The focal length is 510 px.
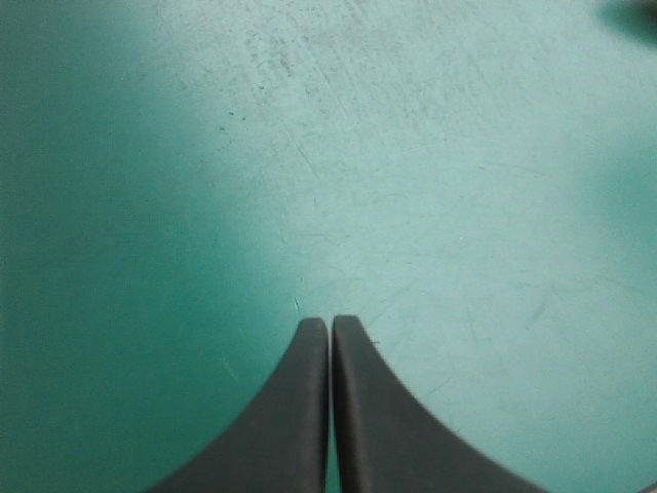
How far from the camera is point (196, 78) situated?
0.360 metres

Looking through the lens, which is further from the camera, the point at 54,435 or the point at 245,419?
the point at 54,435

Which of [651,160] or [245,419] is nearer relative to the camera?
[245,419]

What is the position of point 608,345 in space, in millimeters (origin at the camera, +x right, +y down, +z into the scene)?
(159, 70, 289)

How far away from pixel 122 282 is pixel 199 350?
66mm

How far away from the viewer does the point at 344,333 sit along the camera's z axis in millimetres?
105

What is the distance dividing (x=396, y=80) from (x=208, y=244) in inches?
6.65

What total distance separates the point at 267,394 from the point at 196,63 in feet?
1.065

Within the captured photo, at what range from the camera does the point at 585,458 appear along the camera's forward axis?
27.1 cm

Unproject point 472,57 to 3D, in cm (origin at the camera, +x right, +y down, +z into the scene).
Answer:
(10.2, -11.4, 35.3)

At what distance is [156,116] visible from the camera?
1.156ft

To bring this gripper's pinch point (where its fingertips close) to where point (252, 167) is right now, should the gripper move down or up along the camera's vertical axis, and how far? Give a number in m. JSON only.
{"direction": "up", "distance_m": 0.067}

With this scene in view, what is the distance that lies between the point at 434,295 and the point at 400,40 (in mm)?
182

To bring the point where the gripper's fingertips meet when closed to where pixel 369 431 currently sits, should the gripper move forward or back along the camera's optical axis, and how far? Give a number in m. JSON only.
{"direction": "back", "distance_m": 0.048}

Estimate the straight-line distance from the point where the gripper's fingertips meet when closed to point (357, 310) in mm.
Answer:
185

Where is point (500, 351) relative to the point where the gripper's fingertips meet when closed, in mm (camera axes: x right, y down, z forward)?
(98, 43, 171)

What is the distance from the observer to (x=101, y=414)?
29.3cm

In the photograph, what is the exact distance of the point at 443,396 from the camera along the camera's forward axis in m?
0.285

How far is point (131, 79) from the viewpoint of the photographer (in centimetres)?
36.2

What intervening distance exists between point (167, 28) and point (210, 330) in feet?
0.730

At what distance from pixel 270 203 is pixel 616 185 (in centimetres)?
21.6

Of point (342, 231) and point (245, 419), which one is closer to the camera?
point (245, 419)

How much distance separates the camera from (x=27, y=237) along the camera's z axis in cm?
33.0

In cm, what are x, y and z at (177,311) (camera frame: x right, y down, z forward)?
(-9.0, 5.5, 30.9)

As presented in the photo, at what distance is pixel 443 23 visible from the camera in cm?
36.3
